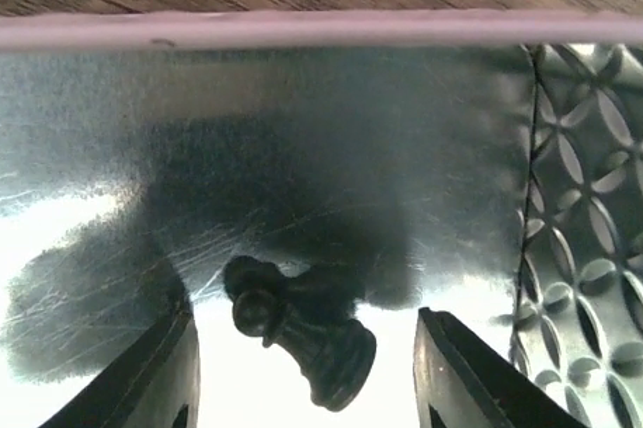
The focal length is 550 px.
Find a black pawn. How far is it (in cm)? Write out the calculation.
Pixel: (334, 354)
Edges: (260, 289), (362, 386)
Size in the image = √((362 - 260)² + (386 - 289)²) = 141 px
Actual size ≈ 2.5 cm
Distance = focal length · actual size / size in the image = 550 · 2.5 / 141 = 9.8 cm
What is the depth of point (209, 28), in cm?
8.9
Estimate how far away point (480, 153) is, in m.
0.10
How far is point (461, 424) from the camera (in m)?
0.07
